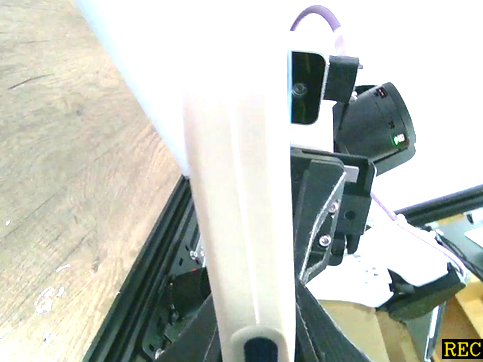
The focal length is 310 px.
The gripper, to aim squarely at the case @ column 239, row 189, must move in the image up.
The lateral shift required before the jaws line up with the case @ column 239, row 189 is 0.3 centimetres to the left.
